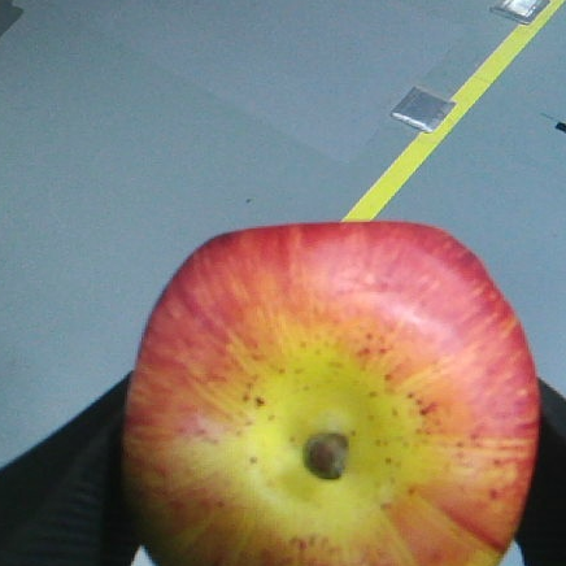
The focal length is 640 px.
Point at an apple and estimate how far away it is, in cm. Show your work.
Location: (331, 426)
Edge pixels: (126, 406), (538, 406)
Size in the image = 538 − 126 = 412 px
Actual size ≈ 6.4 cm
Depth = focal length × actual size ÷ size in the image = 640 × 6.4 ÷ 412 = 9.9 cm
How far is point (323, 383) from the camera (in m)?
0.10
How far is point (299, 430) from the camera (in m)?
0.10
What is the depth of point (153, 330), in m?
0.10
